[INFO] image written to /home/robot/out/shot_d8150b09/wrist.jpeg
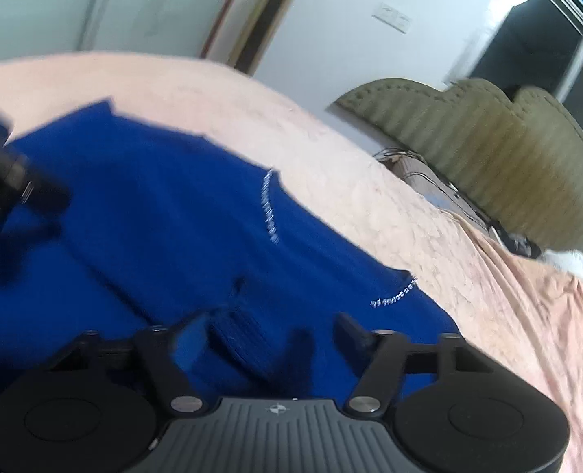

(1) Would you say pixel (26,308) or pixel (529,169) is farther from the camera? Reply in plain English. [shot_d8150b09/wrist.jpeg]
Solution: Pixel (529,169) is further away.
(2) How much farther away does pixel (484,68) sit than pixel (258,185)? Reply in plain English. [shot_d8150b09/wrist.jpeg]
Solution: Just about 803mm.
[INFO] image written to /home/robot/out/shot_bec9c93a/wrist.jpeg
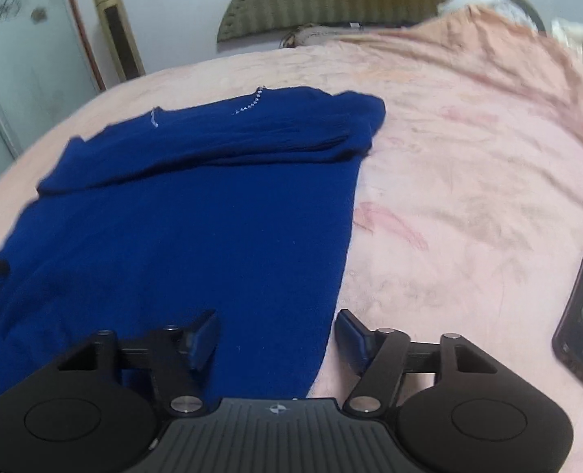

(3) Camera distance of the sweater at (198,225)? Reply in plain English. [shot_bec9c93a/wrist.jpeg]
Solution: About 214mm from the camera.
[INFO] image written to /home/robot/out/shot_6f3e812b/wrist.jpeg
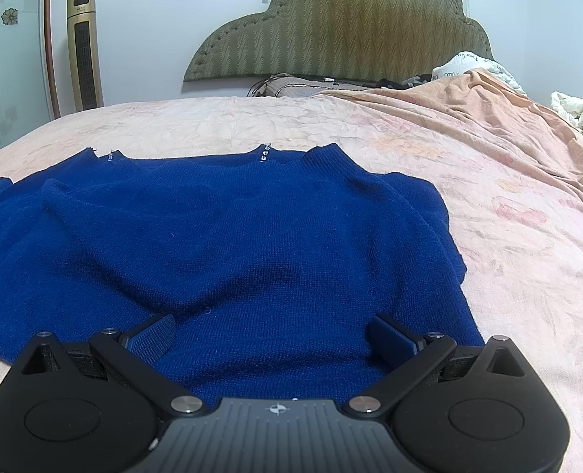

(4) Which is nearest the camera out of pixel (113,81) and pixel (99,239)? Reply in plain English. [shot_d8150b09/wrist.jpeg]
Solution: Pixel (99,239).
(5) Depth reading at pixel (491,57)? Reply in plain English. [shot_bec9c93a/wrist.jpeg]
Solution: 437mm, roughly.
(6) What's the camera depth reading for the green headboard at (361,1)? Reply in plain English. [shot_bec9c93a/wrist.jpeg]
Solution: It's roughly 1164mm from the lens.
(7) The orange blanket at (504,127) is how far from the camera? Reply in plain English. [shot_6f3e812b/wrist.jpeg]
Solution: The camera is 478mm from the orange blanket at (504,127).
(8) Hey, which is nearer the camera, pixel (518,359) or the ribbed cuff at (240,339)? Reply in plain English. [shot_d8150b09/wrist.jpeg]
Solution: The ribbed cuff at (240,339) is closer to the camera.
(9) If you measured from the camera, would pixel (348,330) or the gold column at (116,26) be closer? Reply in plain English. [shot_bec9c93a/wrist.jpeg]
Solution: Pixel (348,330).
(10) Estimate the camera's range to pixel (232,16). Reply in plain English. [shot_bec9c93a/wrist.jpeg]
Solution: I'd estimate 1198mm.
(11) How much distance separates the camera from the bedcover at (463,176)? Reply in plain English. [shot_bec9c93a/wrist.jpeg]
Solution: I'd say 226mm.
